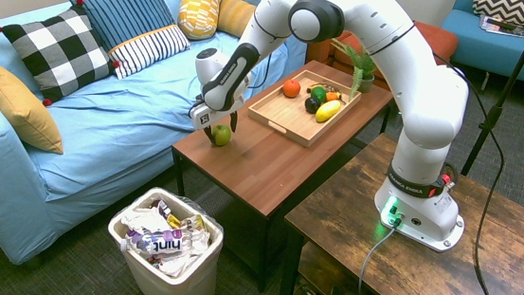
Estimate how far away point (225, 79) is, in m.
1.026
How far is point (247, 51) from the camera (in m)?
0.961
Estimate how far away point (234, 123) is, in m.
1.346
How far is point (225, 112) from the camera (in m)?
1.286
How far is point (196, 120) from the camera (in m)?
1.226
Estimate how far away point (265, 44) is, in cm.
95.8
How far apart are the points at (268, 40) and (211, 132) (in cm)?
46.6
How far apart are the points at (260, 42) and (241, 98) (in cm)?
37.0
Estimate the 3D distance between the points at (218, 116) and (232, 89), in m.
0.258
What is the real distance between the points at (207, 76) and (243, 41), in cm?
22.5
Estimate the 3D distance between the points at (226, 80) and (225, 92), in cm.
4.0
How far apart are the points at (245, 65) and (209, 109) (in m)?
0.306
